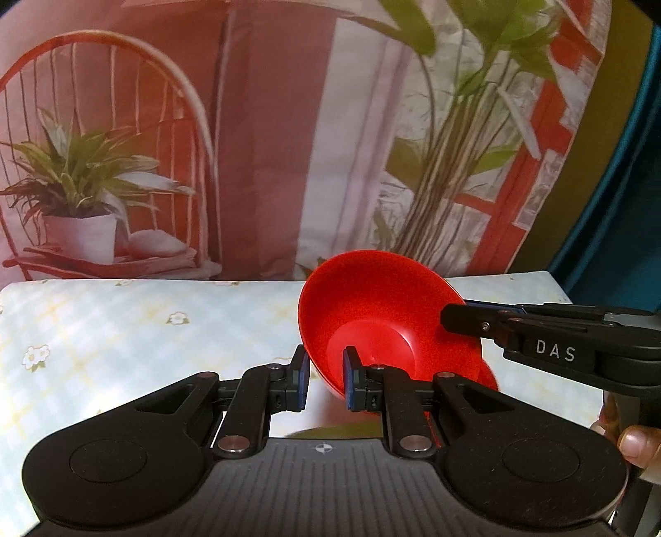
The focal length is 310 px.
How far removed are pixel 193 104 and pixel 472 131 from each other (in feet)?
1.07

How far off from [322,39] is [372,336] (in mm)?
282

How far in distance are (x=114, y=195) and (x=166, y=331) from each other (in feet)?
0.63

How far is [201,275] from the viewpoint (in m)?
0.44

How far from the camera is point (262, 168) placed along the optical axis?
0.34m

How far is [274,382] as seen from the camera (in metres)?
0.10

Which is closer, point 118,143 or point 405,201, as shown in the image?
point 118,143

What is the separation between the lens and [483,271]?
0.50m

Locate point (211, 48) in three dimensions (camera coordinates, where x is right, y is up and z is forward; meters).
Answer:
(-0.110, 0.227, 0.229)

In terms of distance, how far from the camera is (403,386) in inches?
3.52

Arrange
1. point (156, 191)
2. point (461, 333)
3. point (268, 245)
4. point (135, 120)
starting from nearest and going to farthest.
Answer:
point (461, 333)
point (135, 120)
point (156, 191)
point (268, 245)

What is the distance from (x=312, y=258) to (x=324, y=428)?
10.26 inches

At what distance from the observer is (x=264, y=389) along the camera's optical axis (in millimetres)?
88

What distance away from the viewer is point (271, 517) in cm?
4.0

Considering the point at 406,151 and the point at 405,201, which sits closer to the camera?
the point at 406,151

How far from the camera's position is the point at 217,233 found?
1.320 feet

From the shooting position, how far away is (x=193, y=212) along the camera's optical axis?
1.209 ft

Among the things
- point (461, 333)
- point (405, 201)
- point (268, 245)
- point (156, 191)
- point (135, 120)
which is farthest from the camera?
point (268, 245)

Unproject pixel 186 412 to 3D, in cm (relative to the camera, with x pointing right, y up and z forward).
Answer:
(-3.6, -3.5, 6.9)

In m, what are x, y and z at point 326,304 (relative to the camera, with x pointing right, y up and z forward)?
(0.003, -0.017, 0.199)

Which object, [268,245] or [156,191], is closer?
[156,191]

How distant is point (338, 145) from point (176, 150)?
18.9 centimetres

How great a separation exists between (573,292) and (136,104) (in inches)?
32.77
